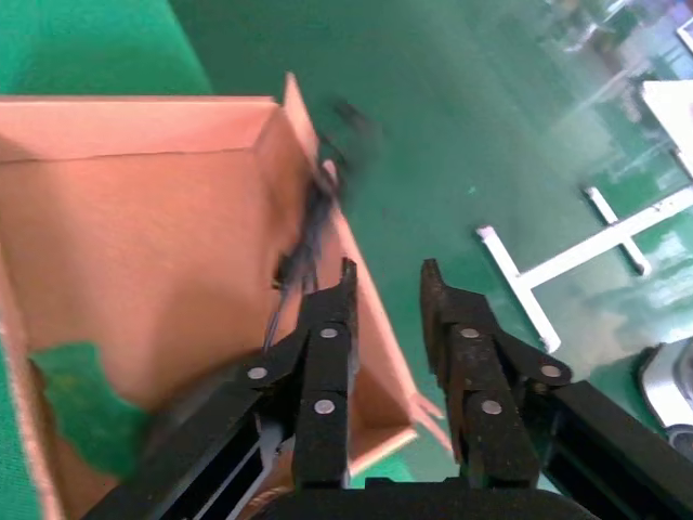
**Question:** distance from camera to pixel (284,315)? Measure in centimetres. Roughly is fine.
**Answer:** Around 37 cm.

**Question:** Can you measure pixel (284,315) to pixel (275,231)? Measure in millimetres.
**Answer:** Around 77 mm.

